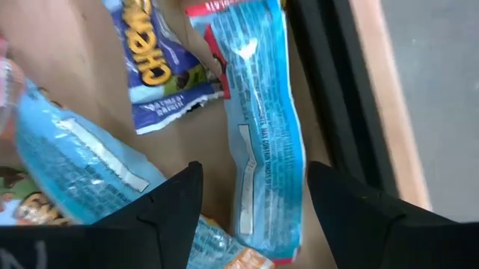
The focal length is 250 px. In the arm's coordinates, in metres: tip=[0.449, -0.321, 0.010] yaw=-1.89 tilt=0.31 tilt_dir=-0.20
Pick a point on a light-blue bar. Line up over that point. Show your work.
Light-blue bar: pixel (262, 127)
Going straight down, the gripper lands at: (261, 173)
Gap right in the picture ≈ -0.001 m
Gap up in the picture ≈ 0.021 m
Picture right, in the arm's axes = (cos(yaw), sin(yaw)) = (cos(-1.89), sin(-1.89)) = (-0.314, -0.949)
Picture up, in the arm's axes = (-sin(yaw), cos(yaw)) = (0.949, -0.314)
Move = gap right × picture right + gap up × picture up = -0.001 × (-0.314, -0.949) + 0.021 × (0.949, -0.314) = (0.020, -0.006) m
Goal = tip + move = (0.449, -0.321) + (0.020, -0.006) = (0.469, -0.327) m
Distance to move = √(0.020² + (-0.006)²) = 0.021 m
Already lined up (within 0.02 m)? 0.021 ≥ 0.02, so no
